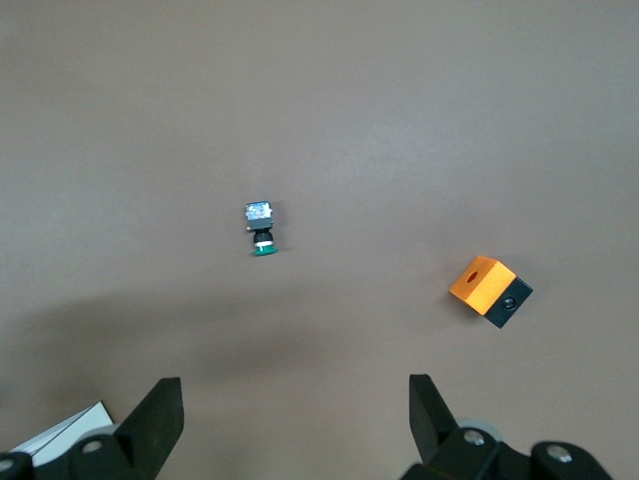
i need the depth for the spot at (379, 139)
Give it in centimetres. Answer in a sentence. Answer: From the viewpoint of this photo, the spot at (379, 139) is 59 cm away.
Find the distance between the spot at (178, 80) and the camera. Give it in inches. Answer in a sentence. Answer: In camera coordinates, the spot at (178, 80) has a depth of 23 in.
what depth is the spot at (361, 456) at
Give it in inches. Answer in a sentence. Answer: Relative to the camera, the spot at (361, 456) sits at a depth of 25 in.
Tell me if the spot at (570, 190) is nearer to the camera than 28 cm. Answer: nope
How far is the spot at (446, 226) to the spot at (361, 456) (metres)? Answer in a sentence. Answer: The vector from the spot at (446, 226) to the spot at (361, 456) has a length of 0.40 m.
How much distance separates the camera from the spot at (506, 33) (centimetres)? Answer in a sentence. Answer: The spot at (506, 33) is at a depth of 57 cm.
